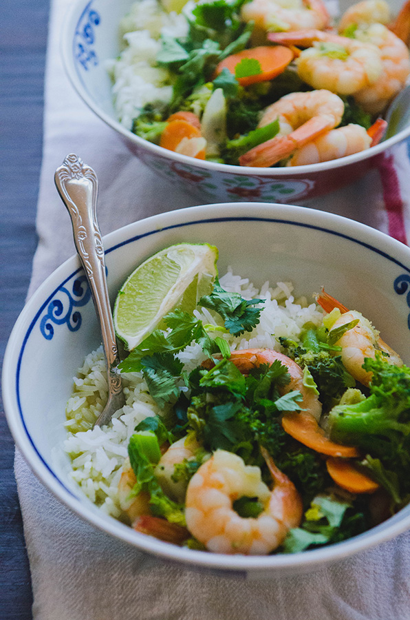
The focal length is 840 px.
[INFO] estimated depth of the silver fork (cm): 37.9
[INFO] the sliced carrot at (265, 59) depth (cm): 49.3
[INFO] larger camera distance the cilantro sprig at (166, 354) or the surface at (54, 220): surface at (54, 220)
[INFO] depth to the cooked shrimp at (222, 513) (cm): 30.7
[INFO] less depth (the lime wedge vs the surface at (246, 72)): lime wedge
